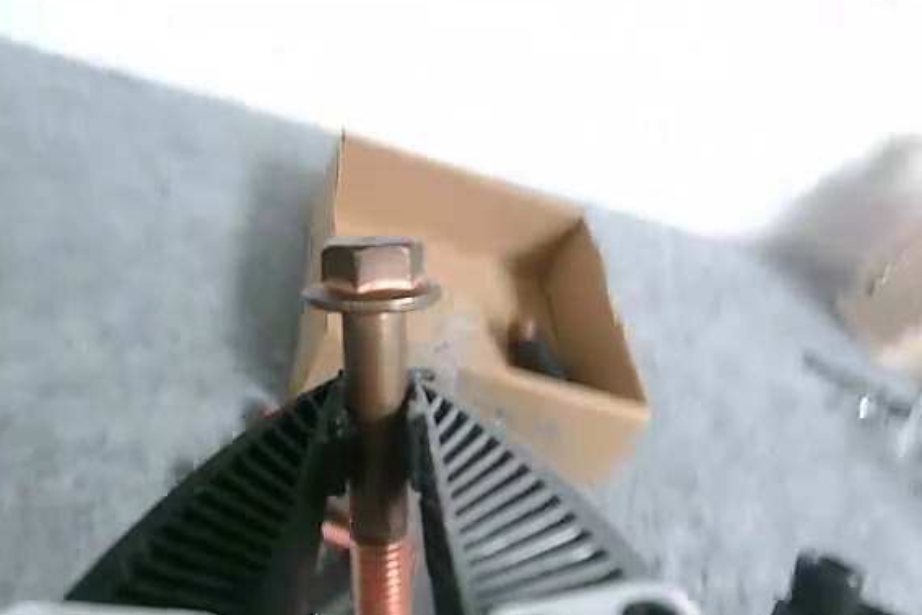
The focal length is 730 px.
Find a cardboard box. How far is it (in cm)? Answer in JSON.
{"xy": [511, 254], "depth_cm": 44.6}
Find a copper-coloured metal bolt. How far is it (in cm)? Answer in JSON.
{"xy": [374, 280], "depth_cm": 11.3}
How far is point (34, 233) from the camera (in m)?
0.333
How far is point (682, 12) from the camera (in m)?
0.465
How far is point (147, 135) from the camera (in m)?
0.414
